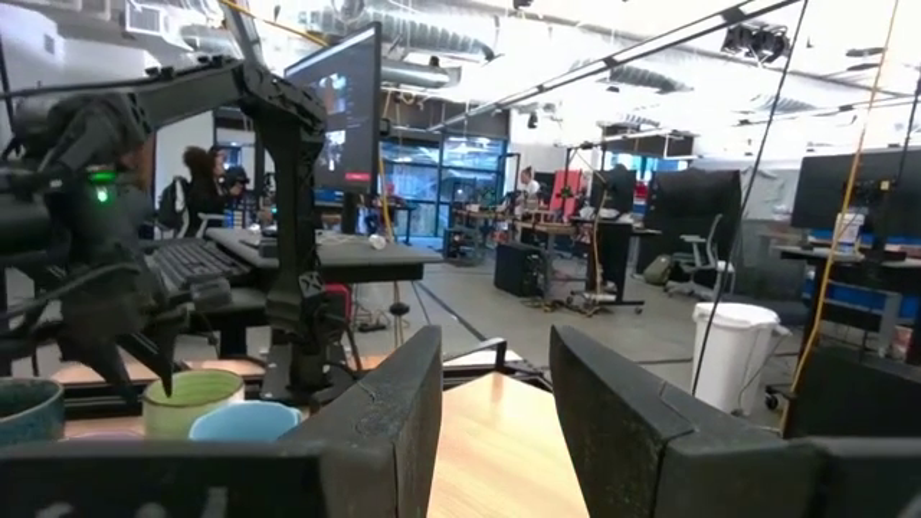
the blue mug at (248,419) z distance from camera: 17.7 inches
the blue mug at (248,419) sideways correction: left by 8.4 inches
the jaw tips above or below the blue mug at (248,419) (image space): above
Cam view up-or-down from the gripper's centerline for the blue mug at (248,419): down
